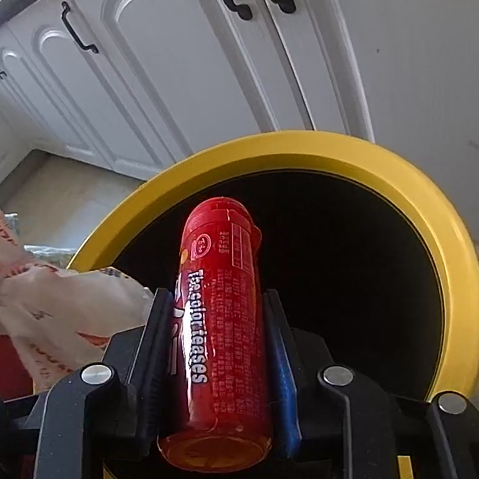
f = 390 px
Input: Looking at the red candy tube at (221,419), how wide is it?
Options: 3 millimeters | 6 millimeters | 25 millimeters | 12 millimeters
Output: 25 millimeters
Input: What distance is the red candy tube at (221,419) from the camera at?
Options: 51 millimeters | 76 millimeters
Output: 76 millimeters
